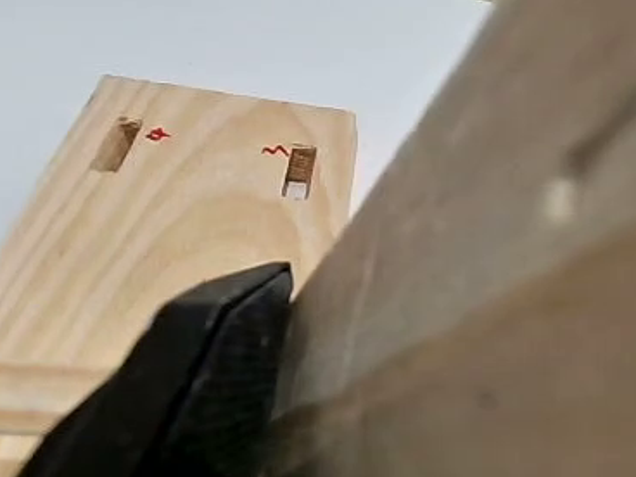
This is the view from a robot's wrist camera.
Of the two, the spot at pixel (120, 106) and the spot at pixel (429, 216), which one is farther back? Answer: spot at pixel (120, 106)
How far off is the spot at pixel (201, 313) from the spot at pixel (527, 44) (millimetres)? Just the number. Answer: 55
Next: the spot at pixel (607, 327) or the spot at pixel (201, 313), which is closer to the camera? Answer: spot at pixel (607, 327)
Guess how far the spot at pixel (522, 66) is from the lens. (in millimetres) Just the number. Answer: 57
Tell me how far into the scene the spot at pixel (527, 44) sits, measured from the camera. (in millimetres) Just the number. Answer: 58
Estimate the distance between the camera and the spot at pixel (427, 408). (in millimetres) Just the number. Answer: 60
